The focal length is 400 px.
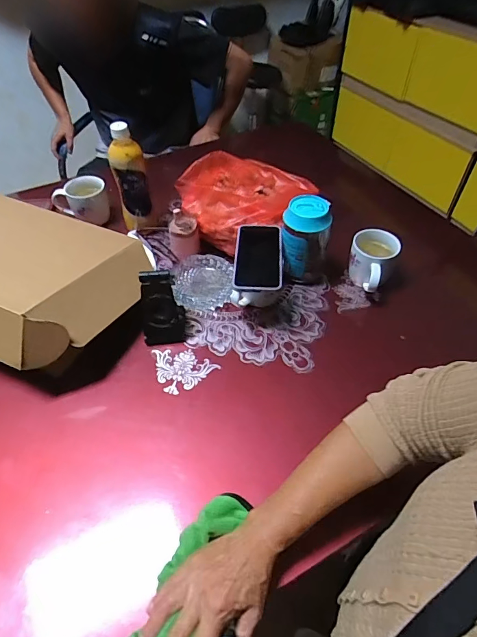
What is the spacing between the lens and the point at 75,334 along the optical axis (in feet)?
1.86

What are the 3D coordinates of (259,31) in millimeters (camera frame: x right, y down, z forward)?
(124, -1699, 2390)

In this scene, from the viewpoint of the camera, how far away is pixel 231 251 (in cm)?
78.6

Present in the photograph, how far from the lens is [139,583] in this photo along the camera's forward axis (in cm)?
46.2

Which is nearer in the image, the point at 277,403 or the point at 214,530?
the point at 214,530

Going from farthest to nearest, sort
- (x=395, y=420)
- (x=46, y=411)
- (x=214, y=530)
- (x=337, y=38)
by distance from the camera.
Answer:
(x=337, y=38)
(x=46, y=411)
(x=214, y=530)
(x=395, y=420)

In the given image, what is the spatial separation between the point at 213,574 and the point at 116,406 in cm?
26.9

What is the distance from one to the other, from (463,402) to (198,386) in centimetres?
36.8

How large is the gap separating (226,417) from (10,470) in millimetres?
290

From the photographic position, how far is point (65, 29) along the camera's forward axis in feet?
3.67

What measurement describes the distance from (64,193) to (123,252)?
29.1cm

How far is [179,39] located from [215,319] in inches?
32.37

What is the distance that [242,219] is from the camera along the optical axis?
2.450 ft

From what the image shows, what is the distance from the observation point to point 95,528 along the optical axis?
493 mm

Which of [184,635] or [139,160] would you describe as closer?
[184,635]

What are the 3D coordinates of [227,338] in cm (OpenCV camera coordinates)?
(-1.9, 3.4, 67.2)

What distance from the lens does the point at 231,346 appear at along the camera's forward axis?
66.2 cm

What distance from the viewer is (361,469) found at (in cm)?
42.5

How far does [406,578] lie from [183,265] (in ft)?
1.96

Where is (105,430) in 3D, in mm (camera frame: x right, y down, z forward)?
(-185, 155, 561)

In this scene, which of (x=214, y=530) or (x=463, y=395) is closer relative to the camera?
(x=463, y=395)

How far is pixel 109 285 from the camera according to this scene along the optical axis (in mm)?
634

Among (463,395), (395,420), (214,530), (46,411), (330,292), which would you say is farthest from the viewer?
(330,292)
